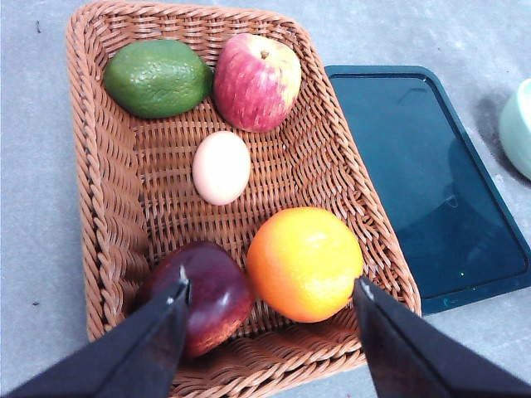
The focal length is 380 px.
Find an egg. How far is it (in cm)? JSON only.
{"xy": [221, 167], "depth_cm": 27.1}
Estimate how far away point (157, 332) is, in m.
0.09
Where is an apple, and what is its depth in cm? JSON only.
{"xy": [256, 81], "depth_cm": 28.3}
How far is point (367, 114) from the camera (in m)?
0.41
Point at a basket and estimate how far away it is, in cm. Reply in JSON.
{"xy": [108, 207], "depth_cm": 22.7}
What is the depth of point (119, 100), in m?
0.28
